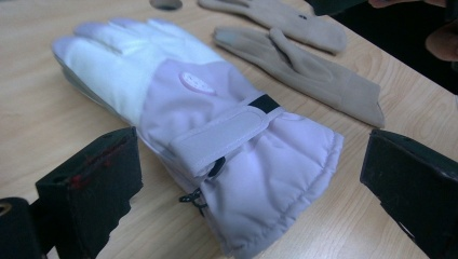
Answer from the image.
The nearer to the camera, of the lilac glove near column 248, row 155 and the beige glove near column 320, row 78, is the lilac glove.
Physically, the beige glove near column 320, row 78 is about 23.3 centimetres in length.
